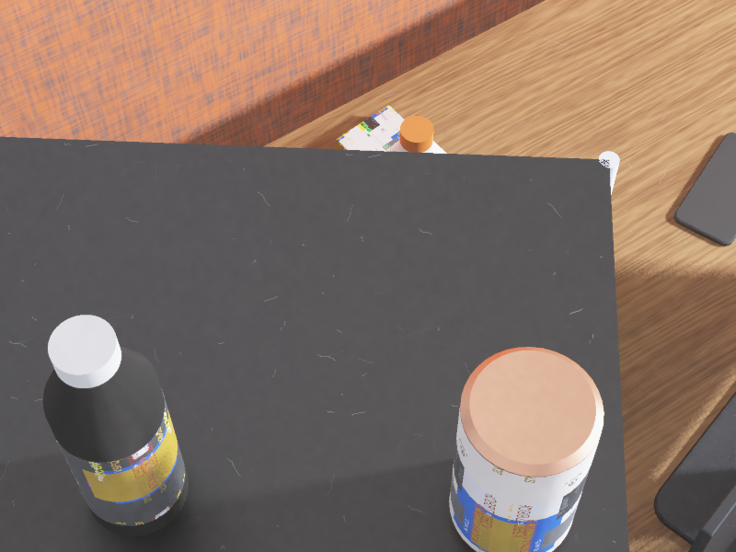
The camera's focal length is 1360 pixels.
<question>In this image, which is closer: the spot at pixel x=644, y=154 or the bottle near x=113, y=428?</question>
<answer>bottle near x=113, y=428</answer>
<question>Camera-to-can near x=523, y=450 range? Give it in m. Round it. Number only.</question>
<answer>0.61</answer>
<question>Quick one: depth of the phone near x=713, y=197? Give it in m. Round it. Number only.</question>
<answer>1.54</answer>
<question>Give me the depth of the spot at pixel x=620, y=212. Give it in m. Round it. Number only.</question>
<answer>1.54</answer>
